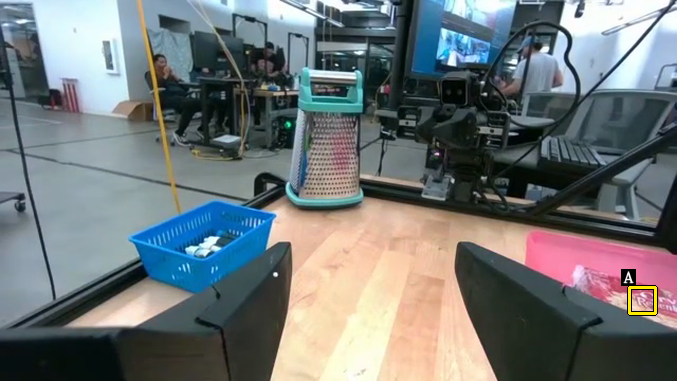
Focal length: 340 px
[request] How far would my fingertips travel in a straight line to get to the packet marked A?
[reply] 418 millimetres
